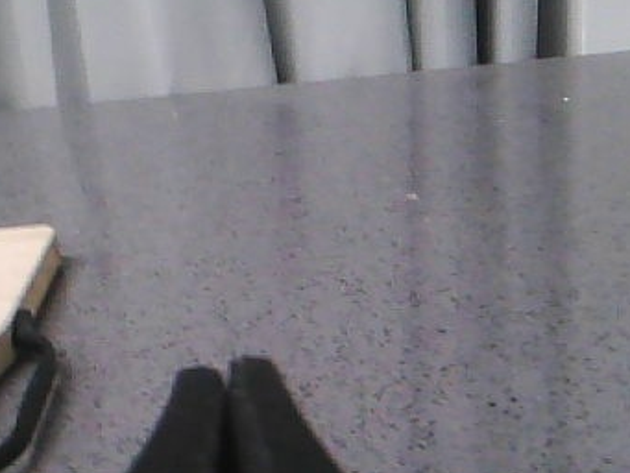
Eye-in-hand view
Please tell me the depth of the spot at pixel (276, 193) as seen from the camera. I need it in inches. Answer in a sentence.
The z-distance from the camera to the spot at pixel (276, 193) is 19.9 in.

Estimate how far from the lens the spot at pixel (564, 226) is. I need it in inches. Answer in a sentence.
The distance from the camera to the spot at pixel (564, 226) is 17.2 in.

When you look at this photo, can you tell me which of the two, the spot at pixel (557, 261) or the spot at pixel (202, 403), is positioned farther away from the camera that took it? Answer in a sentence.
Of the spot at pixel (557, 261) and the spot at pixel (202, 403), the more remote from the camera is the spot at pixel (557, 261).

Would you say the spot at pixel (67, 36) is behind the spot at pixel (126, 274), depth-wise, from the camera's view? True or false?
true

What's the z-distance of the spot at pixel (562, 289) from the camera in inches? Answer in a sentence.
The z-distance from the camera to the spot at pixel (562, 289) is 14.9 in.

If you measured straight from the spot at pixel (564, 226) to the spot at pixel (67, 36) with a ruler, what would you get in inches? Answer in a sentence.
In the real scene, the spot at pixel (564, 226) and the spot at pixel (67, 36) are separated by 18.8 in, point to point.

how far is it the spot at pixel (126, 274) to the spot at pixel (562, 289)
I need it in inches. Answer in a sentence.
Taking depth into account, the spot at pixel (126, 274) and the spot at pixel (562, 289) are 7.6 in apart.

